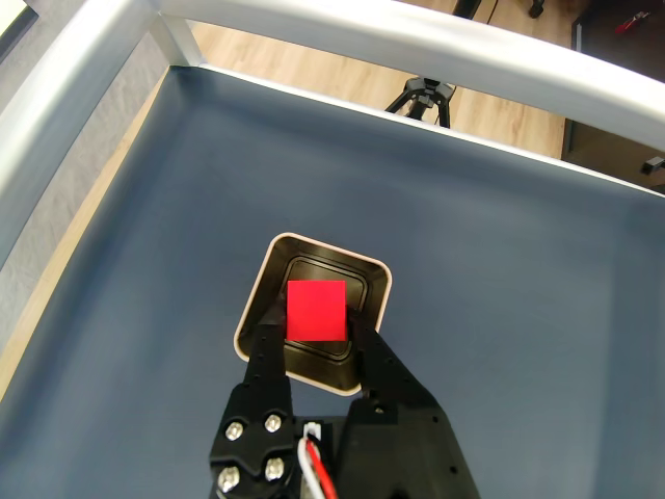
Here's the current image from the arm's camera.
**Question:** What is the depth value of pixel (338, 355)? I need it in mm.
**Answer:** 170

**Question:** How much depth separates pixel (414, 437) from pixel (265, 351)? I need it in mm.
**Answer:** 31

**Question:** Which one is less deep in the scene, pixel (184, 280) or pixel (408, 138)?
**Answer:** pixel (184, 280)

**Question:** Pick the nearer of pixel (153, 398) and pixel (407, 19).
**Answer:** pixel (407, 19)

**Question:** distance from pixel (184, 280) to pixel (153, 398)? I need it in mm.
**Answer:** 86

